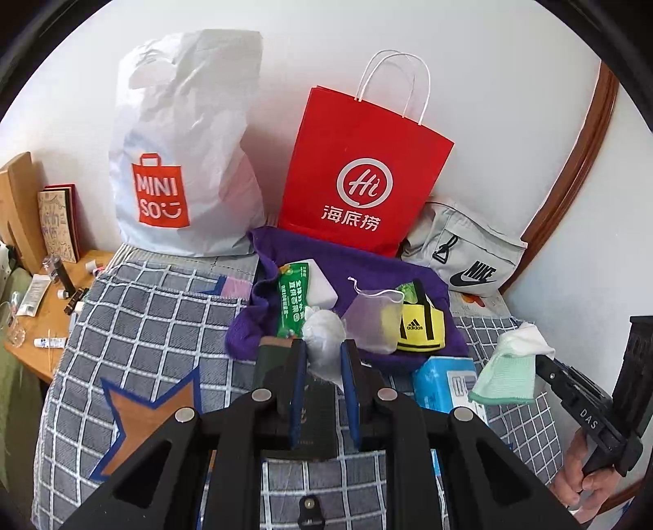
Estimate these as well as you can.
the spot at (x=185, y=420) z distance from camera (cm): 6.2
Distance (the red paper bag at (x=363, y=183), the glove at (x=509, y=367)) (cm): 30.9
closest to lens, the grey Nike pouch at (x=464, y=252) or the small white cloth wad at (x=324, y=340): small white cloth wad
